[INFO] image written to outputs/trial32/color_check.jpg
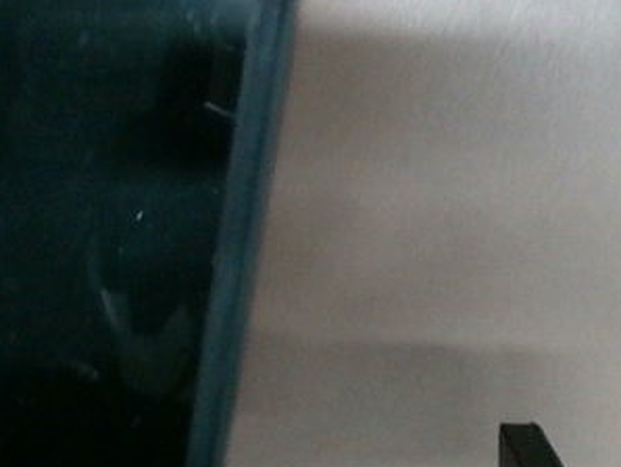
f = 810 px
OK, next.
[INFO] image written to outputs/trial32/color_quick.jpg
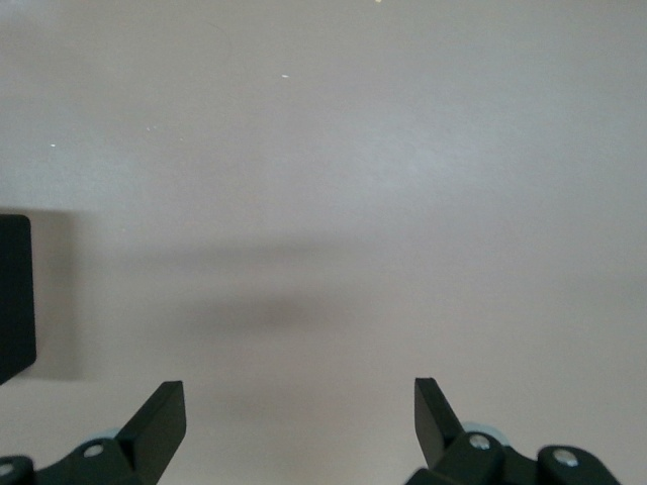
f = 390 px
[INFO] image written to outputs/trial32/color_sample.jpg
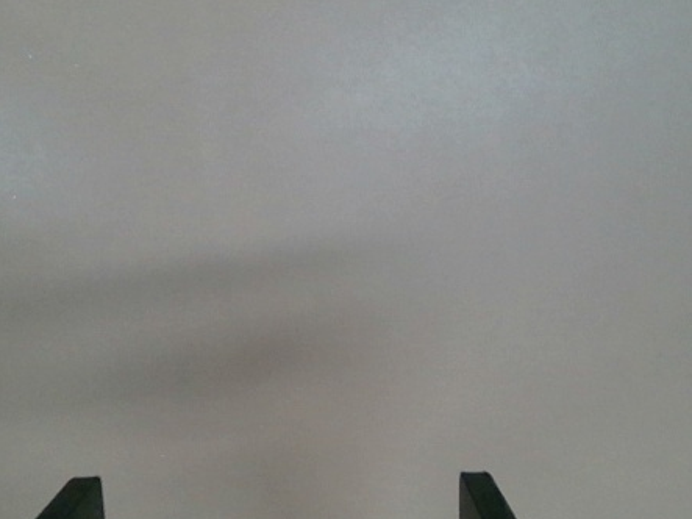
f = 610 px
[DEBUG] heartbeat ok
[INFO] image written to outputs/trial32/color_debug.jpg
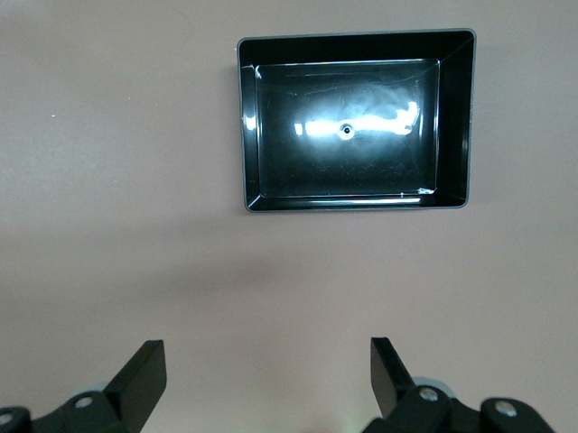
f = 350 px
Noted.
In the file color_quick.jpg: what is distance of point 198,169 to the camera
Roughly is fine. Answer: 52 centimeters.
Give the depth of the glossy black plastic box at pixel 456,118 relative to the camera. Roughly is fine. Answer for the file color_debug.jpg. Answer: 52 centimeters.
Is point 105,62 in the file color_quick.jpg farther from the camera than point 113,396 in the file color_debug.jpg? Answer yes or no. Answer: Yes.
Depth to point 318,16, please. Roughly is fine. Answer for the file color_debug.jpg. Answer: 55 centimeters.
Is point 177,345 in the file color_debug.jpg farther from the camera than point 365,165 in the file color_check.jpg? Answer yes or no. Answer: Yes.
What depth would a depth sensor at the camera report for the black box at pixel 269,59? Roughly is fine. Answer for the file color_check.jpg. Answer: 17 centimeters.
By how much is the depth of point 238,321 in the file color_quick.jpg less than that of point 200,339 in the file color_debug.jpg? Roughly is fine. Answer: 11 centimeters.
